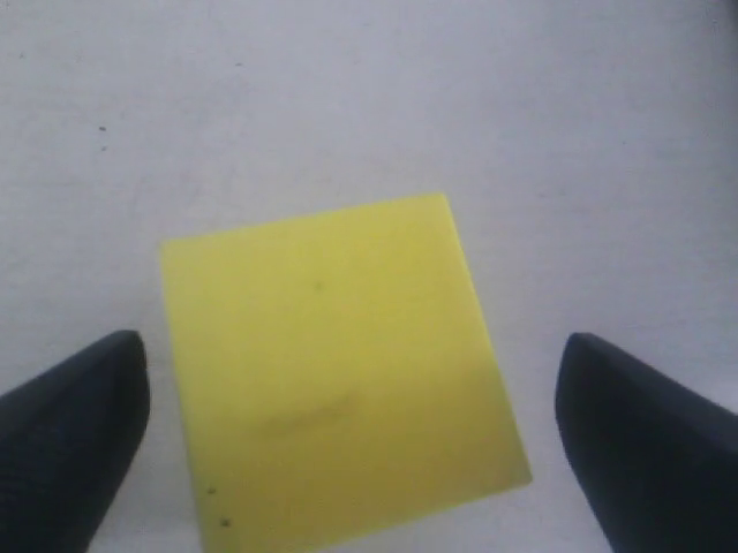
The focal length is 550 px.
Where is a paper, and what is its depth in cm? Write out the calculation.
Location: (347, 414)
Endpoints: (313, 216), (370, 530)
Size in pixels = √((370 - 313)² + (530 - 216)²) = 319 px
Actual size ≈ 6.0 cm
Depth = focal length × actual size / size in pixels = 550 × 6.0 / 319 = 10.3 cm
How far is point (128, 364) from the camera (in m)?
0.107
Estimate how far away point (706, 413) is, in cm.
8.9
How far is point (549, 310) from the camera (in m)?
0.179
